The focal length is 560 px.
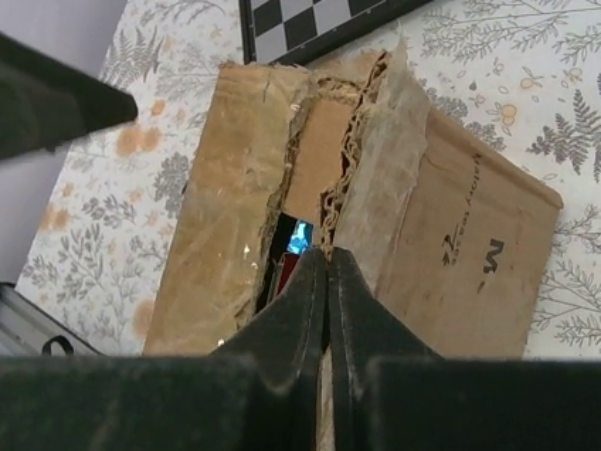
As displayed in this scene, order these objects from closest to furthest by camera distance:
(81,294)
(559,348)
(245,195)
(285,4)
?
(245,195) < (559,348) < (285,4) < (81,294)

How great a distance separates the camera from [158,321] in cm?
24.1

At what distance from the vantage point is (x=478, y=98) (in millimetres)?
414

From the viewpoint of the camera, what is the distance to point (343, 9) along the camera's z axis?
48.5cm

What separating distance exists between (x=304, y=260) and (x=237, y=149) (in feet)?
0.330

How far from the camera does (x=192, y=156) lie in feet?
1.948

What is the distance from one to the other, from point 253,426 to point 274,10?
54.6cm

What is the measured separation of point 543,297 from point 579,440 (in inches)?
14.19

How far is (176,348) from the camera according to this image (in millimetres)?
233

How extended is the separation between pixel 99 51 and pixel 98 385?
82.7cm

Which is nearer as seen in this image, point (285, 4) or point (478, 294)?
point (478, 294)

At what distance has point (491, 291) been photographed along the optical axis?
0.294 metres

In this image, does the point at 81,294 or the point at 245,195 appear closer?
the point at 245,195

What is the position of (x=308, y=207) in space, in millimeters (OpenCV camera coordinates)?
(3, -7, 205)

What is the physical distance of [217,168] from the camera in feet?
0.762

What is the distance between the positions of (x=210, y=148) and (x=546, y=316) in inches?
9.78

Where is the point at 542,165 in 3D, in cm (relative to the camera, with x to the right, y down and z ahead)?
(16.8, -4.2, 37.6)

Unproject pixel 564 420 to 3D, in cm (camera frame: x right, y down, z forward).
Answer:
(1.5, 1.1, 3.1)

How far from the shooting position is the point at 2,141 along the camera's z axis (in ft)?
0.510

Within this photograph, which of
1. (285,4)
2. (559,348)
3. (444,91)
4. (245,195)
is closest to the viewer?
(245,195)

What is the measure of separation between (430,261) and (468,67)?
24.6 cm

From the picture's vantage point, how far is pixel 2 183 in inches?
28.64

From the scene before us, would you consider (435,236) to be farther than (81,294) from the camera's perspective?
No
